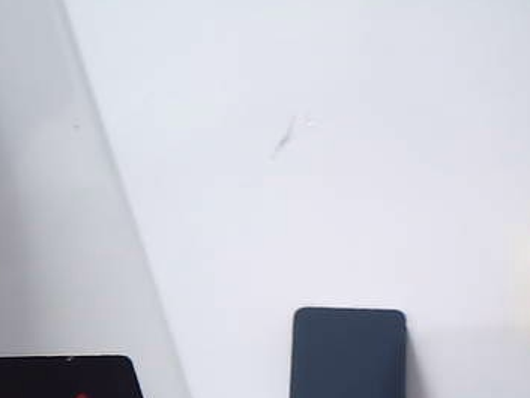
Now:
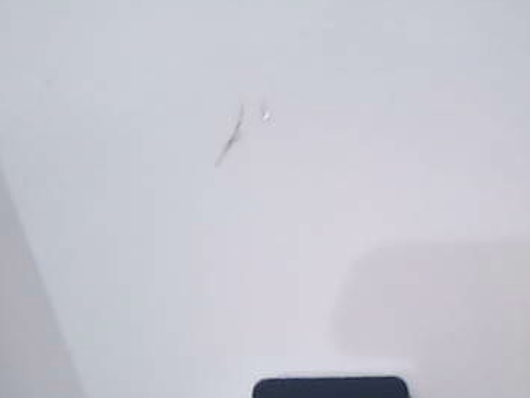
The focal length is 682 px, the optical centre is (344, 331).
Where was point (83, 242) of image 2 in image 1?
[171, 209]
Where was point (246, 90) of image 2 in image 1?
[298, 105]
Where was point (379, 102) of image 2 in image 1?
[395, 118]
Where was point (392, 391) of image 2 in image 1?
[394, 320]
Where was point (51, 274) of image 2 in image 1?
[147, 231]
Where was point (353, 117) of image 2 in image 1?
[376, 128]
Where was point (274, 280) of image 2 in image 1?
[312, 242]
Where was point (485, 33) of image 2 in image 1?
[475, 72]
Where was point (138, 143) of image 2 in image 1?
[216, 139]
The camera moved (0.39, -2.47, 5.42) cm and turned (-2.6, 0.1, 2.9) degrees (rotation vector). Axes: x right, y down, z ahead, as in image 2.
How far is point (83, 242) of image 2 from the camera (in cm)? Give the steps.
Match in image 1: (171, 209)
Lens distortion: small
Without the rotation = (171, 209) rotated by (2.6, -0.1, -2.9) degrees = (161, 186)
Disparity in x = 161 - 83 = 78 px
Pixels from centre = 161 - 344 = -183 px
Depth = (focal length × move right - pixels from centre × move ahead) / disparity = (682 × 0.39 - (-183) × 5.42) / 78 = (265.98 - (-991.86)) / 78 = 1257.84 / 78 = 16.1 cm
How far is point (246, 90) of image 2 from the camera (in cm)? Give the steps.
Match in image 1: (298, 105)
Lens distortion: small
Without the rotation = (298, 105) rotated by (2.6, -0.1, -2.9) degrees = (284, 73)
Disparity in x = 284 - 246 = 38 px
Pixels from centre = 284 - 344 = -60 px
Depth = (focal length × move right - pixels from centre × move ahead) / disparity = (682 × 0.39 - (-60) × 5.42) / 38 = (265.98 - (-325.2)) / 38 = 591.18 / 38 = 15.6 cm
